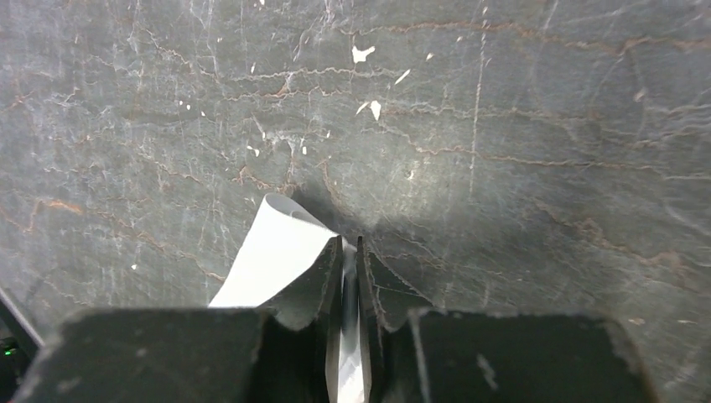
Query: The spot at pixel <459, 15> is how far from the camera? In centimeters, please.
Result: 13.6 centimeters
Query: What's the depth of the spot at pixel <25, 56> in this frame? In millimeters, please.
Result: 310 millimeters
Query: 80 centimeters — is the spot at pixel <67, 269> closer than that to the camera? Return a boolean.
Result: true
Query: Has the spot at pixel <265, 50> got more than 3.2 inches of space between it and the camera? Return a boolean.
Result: true
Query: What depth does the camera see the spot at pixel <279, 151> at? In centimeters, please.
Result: 18.6 centimeters
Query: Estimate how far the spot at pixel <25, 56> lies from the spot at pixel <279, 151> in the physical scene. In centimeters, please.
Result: 29.2 centimeters
